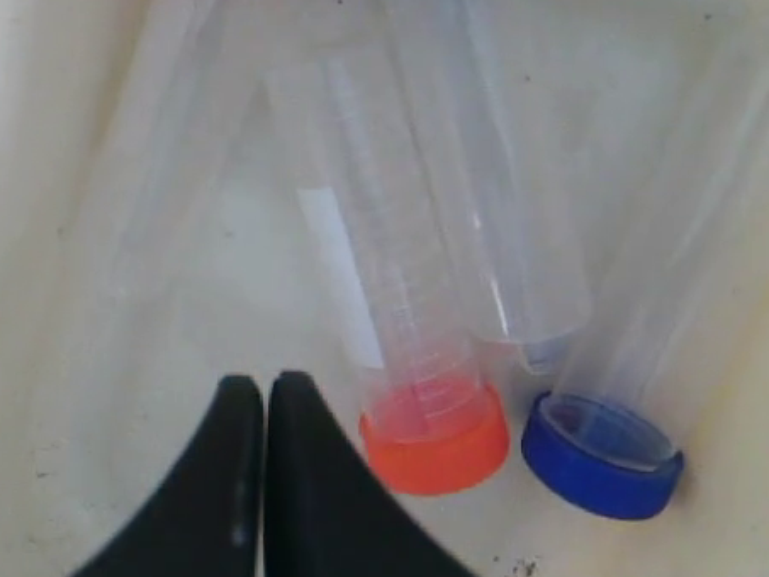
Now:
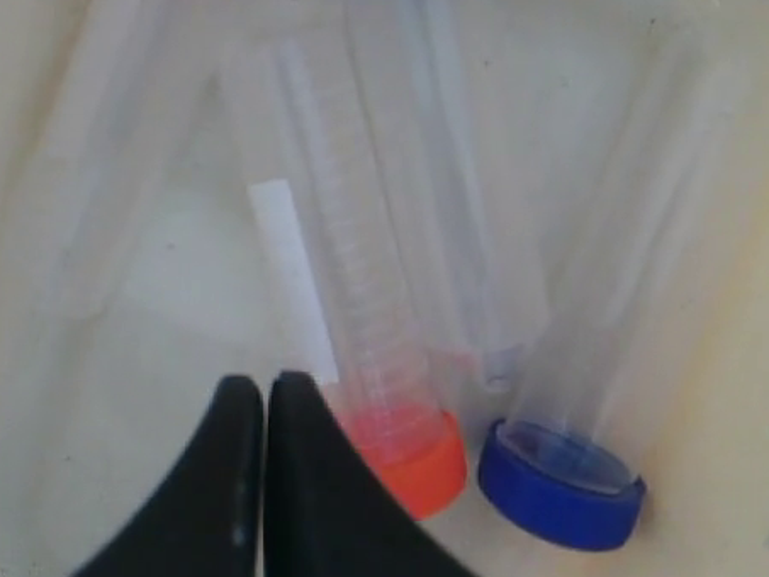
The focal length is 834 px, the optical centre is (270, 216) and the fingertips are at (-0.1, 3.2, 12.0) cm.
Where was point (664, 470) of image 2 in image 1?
[702, 448]
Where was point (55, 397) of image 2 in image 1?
[127, 366]
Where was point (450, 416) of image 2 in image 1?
[494, 394]
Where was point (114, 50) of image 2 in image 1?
[169, 61]
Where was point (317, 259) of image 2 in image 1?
[362, 259]
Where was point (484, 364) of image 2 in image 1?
[525, 351]
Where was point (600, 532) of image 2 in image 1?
[634, 504]
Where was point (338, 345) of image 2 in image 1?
[383, 335]
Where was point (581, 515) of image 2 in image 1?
[617, 488]
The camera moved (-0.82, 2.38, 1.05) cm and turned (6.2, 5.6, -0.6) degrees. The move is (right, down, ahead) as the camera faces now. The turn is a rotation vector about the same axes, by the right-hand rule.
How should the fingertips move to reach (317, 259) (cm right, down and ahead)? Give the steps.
Same point in image 1: (362, 259)
Lens distortion: small
Corrected for the turn = (362, 259) rotated by (-6.2, -5.6, 0.6) degrees = (280, 350)
Parallax in y = 350 − 259 = 91 px
Pixels from centre = 350 − 216 = 134 px
Depth = (focal length × move down − pixels from centre × move ahead) / parallax = (834 × 2.38 − 134 × 1.05) / 91 = (1984.92 − 140.7) / 91 = 1844.22 / 91 = 20.3 cm
Right of the camera = (x − centre x) × depth / focal length = (317 − 270) × 20.3 / 834 = 1.1 cm
Down from the camera = (y − centre y) × depth / focal length = (259 − 216) × 20.3 / 834 = 1.0 cm
Offset = (right, down, depth) − fingertips = (1.1, 1.0, 20.3) − (-0.1, 3.2, 12.0) = (1.2, -2.2, 8.3) cm
Is that point where the fingertips would close? no
